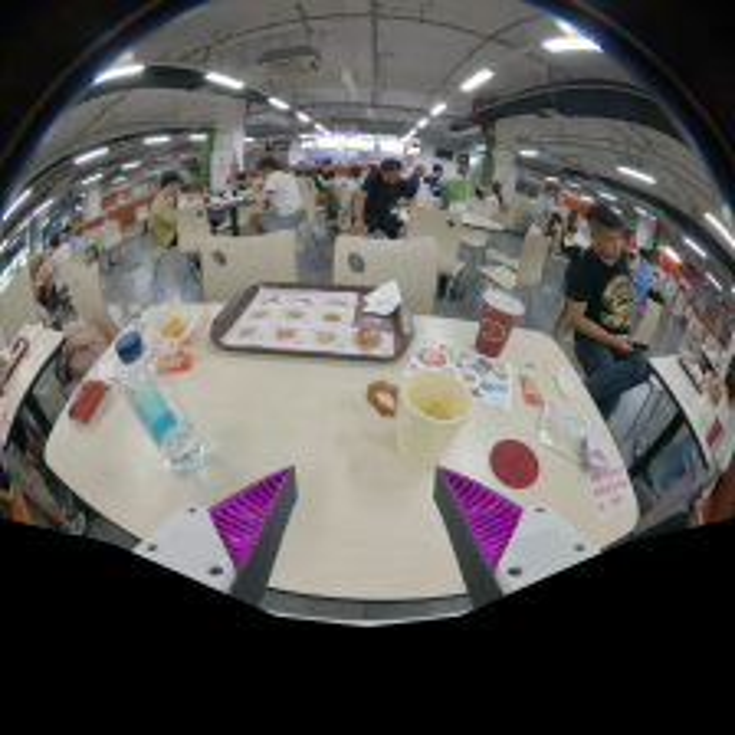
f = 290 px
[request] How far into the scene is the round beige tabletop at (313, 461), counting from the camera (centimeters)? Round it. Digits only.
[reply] 37
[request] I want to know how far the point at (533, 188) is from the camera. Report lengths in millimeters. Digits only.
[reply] 5285
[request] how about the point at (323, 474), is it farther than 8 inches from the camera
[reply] yep
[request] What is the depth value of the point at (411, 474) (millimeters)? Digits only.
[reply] 362
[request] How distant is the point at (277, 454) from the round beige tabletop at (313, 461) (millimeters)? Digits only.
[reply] 51
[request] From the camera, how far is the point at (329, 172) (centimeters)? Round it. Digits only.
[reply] 371
